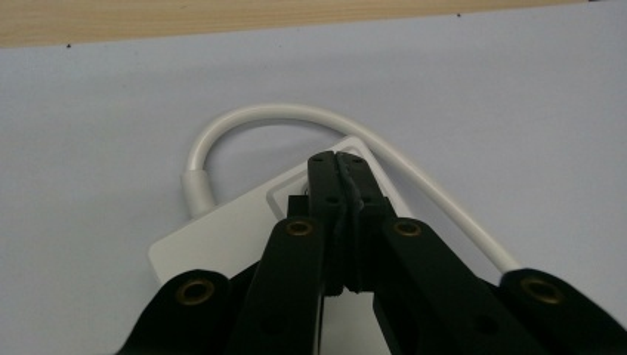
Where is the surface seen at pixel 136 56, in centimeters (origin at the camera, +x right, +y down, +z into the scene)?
(-8.3, -5.6, 14.9)

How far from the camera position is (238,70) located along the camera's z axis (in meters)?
0.15

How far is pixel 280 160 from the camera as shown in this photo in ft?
0.47

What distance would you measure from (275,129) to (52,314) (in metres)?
0.11

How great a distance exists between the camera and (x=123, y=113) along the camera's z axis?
0.459ft

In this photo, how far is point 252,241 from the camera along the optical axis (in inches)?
4.20

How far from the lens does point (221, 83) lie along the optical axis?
150 mm

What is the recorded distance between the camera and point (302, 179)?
0.10 metres

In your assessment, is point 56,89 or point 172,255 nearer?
point 172,255

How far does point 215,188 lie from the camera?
5.29 inches

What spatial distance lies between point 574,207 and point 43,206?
0.763 ft

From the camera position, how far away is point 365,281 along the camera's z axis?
0.08 meters

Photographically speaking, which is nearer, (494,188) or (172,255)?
(172,255)

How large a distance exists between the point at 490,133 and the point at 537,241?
2.16 inches

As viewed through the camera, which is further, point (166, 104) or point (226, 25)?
point (226, 25)

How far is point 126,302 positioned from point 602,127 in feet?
0.79

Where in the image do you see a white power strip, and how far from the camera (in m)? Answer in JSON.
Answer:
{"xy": [224, 228], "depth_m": 0.107}

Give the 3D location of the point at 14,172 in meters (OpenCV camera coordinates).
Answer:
(-0.119, -0.002, 0.127)
